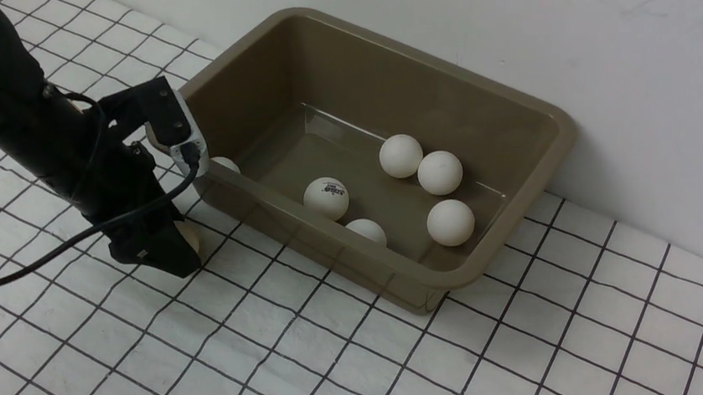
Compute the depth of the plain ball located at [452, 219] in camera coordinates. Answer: 64.3 centimetres.
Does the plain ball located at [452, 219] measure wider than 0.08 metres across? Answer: No.
